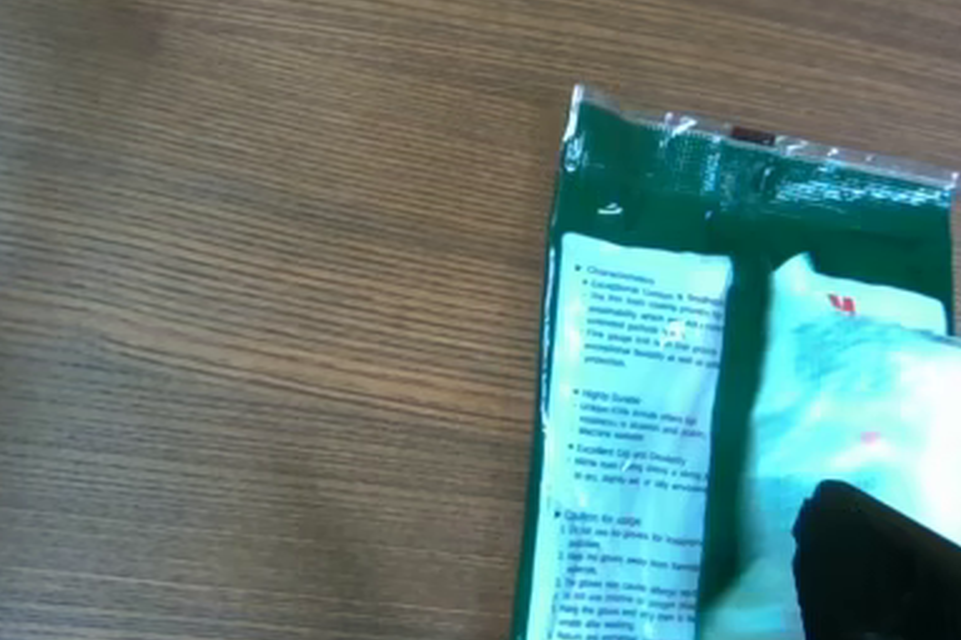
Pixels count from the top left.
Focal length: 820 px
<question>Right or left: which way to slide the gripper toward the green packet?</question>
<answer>Should be right.</answer>
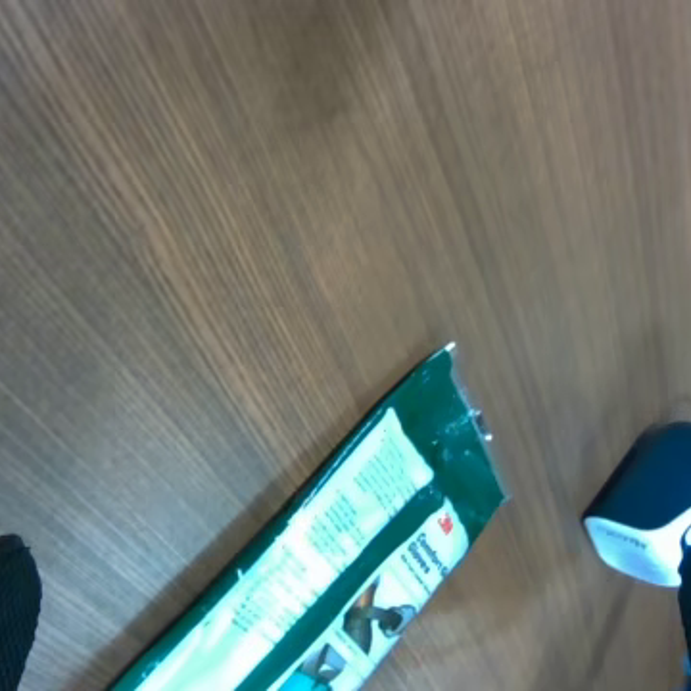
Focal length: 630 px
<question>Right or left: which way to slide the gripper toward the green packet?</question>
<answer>Should be left.</answer>
